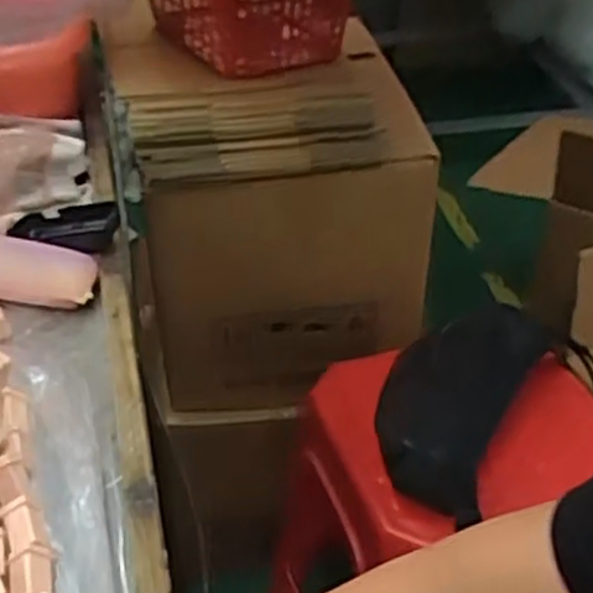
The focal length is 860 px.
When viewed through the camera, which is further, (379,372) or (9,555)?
(379,372)

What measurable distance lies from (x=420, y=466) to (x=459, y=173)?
1211mm

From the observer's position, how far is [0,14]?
0.85 meters

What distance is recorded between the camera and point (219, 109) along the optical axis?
2.893ft

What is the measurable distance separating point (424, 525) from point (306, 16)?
1.826ft

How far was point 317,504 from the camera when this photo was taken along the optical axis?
1097 mm

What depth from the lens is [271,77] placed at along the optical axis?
929 mm

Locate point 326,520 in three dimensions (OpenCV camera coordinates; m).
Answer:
(0.039, 0.297, 1.106)

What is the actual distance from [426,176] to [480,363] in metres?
0.22

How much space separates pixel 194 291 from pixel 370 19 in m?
1.66

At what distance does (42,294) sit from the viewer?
721 millimetres

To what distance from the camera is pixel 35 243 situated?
739 millimetres

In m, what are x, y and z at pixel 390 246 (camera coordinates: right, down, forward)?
(0.105, -0.052, 0.990)

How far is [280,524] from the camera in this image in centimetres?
108.7

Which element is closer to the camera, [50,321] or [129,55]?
[50,321]

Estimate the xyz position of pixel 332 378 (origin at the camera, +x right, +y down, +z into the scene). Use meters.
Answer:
(0.038, 0.090, 0.916)

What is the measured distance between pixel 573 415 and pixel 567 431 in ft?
0.07

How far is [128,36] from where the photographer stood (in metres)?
1.00

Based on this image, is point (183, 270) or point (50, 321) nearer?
point (50, 321)

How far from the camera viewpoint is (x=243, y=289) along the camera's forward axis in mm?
972

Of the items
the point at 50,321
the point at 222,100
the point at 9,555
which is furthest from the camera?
the point at 222,100

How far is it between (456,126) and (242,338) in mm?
1233

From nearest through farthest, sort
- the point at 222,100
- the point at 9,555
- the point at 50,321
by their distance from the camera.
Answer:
the point at 9,555
the point at 50,321
the point at 222,100
